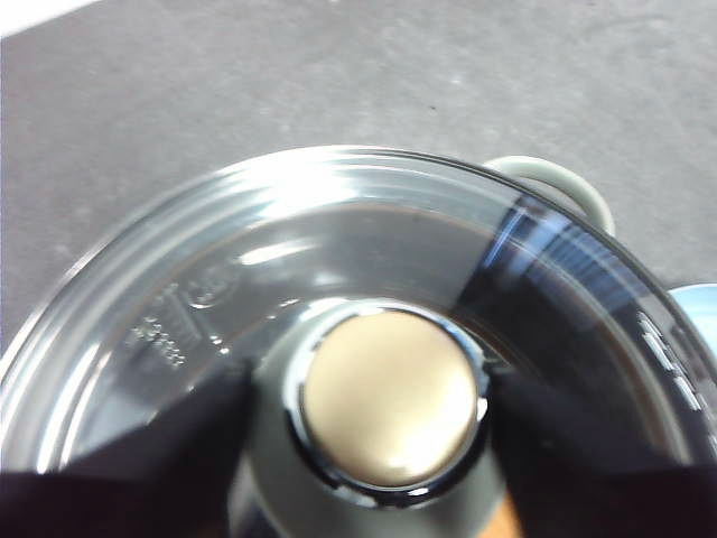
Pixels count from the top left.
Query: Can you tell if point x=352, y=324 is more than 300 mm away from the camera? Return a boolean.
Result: False
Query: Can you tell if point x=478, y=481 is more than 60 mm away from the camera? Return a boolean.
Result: True
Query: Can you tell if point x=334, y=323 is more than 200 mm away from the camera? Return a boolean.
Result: False
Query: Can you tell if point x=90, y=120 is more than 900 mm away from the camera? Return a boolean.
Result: False
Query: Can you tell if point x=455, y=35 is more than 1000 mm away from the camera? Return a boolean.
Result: False
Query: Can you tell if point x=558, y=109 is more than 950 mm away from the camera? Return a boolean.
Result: False
